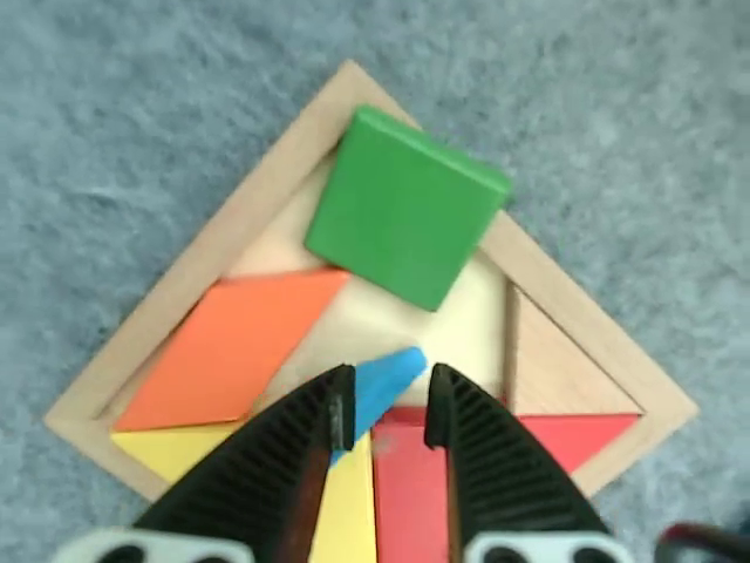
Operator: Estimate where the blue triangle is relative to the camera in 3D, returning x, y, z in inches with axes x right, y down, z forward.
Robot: [0.0, 0.9, 5.0]
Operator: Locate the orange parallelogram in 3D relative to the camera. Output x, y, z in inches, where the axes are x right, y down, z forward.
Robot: [-1.5, 0.6, 5.2]
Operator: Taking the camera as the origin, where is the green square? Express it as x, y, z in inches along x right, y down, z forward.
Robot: [0.1, -0.7, 4.5]
